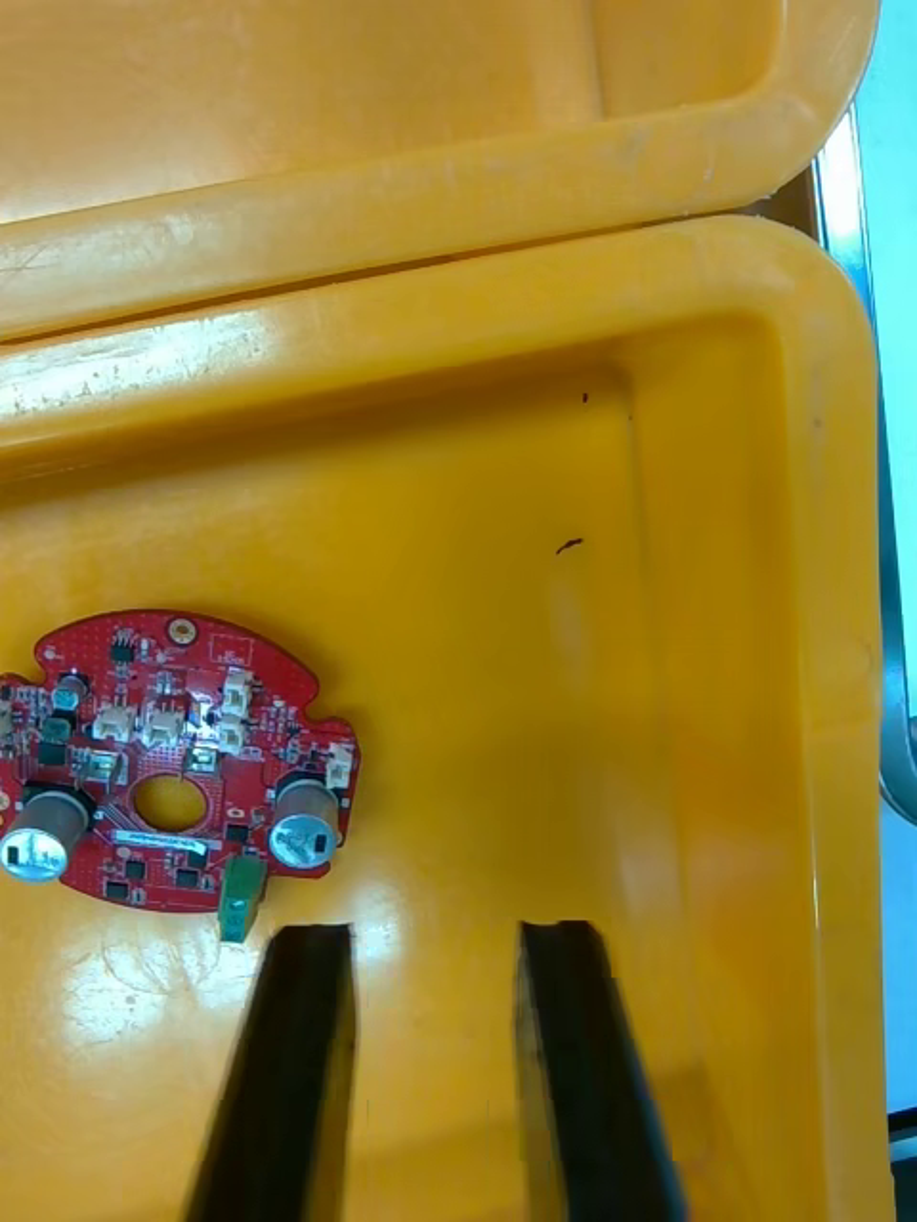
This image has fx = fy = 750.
**Question:** where is the round component at (306, 821) relative to the red circuit board at (230, 715) in camera left/right, up/down, forward/back terms? (Unit: meters)
**Answer:** Right: 0.019 meters; down: 0.025 meters; back: 0.003 meters.

**Question:** Looking at this image, is the round component narrow enough for a gripper whose fingers open to 0.03 meters?
**Answer:** Yes.

